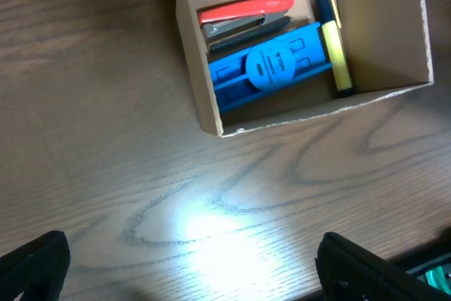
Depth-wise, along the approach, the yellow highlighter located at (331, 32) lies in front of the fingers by 251 mm.
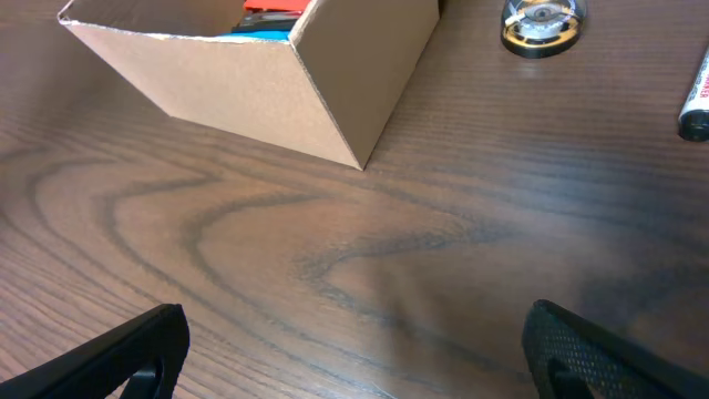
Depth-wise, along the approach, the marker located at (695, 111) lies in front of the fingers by 96 mm.
